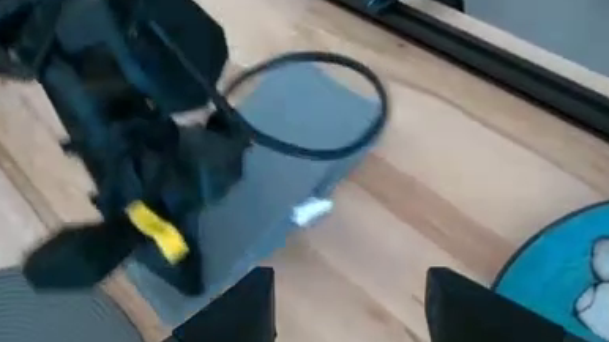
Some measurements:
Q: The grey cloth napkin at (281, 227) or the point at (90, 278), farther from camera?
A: The grey cloth napkin at (281, 227), I'd say.
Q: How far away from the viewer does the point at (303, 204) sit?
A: Somewhere near 39.5 cm.
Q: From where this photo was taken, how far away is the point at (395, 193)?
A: Depth: 38.4 cm.
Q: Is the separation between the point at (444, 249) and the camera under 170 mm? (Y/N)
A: N
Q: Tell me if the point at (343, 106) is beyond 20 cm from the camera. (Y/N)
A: Y
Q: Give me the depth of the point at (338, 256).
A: About 37.7 cm from the camera.
